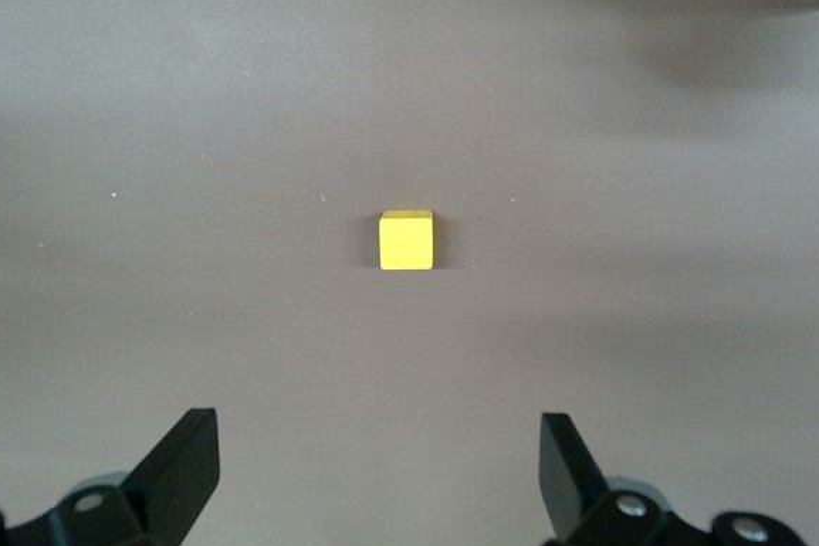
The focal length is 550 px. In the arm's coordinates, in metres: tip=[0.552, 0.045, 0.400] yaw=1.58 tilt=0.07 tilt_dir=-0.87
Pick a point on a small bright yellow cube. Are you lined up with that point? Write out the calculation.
Small bright yellow cube: at (406, 230)
Going straight down, the gripper lands at: (425, 229)
Offset right in the picture ≈ -0.018 m
Offset up in the picture ≈ -0.001 m
Picture right, in the arm's axes = (cos(yaw), sin(yaw)) = (cos(1.58), sin(1.58)) = (-0.009, 1.000)
Picture up, in the arm's axes = (-sin(yaw), cos(yaw)) = (-1.000, -0.009)
Move = offset right × picture right + offset up × picture up = -0.018 × (-0.009, 1.000) + (-0.001) × (-1.000, -0.009) = (0.001, -0.018) m
Goal = tip + move = (0.552, 0.045) + (0.001, -0.018) = (0.553, 0.027) m
Length of the move = √(0.001² + (-0.018)²) = 0.018 m
Lined up (within 0.02 m)? 0.018 < 0.02, so yes
